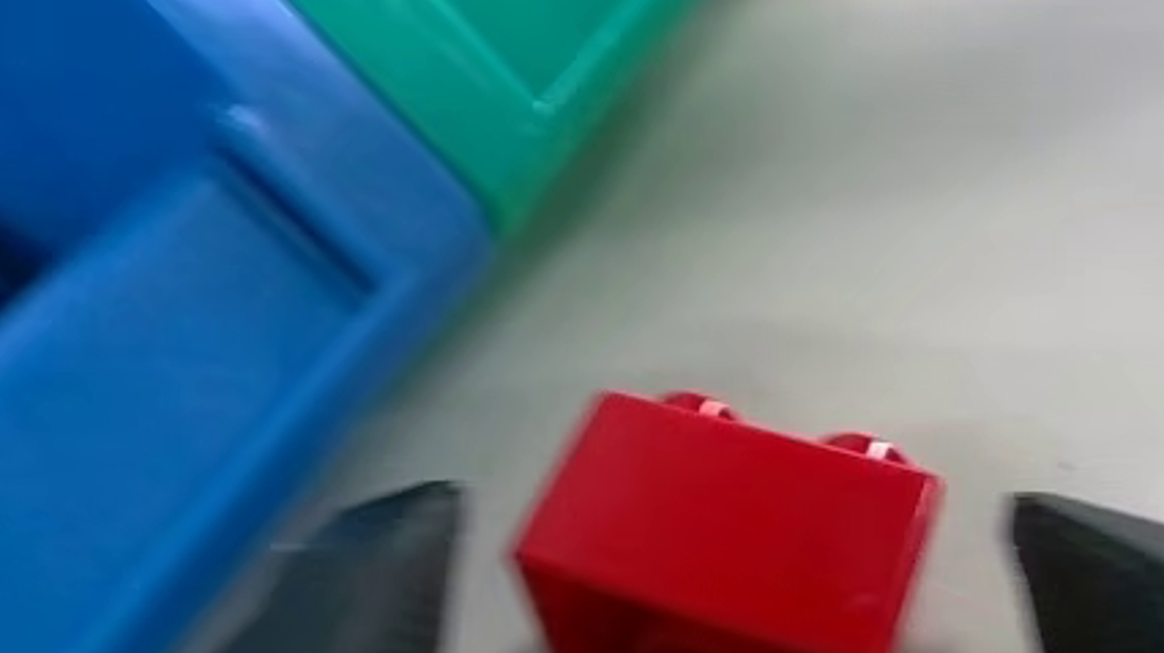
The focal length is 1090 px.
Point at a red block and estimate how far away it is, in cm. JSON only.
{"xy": [725, 599], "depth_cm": 9.2}
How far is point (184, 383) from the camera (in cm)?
9.1
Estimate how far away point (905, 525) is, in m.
0.09
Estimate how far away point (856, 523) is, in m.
0.09
